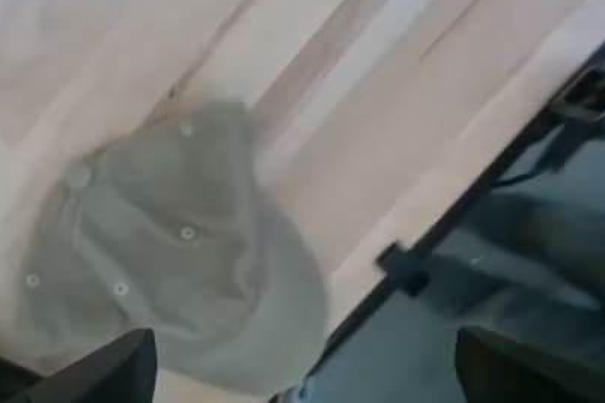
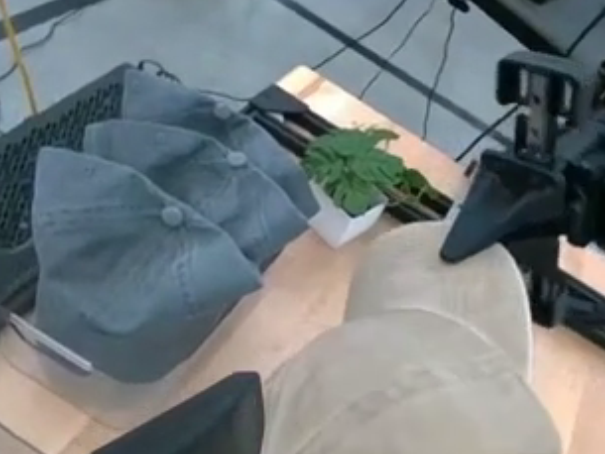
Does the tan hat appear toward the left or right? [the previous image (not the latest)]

Left.

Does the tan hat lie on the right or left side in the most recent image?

Right.

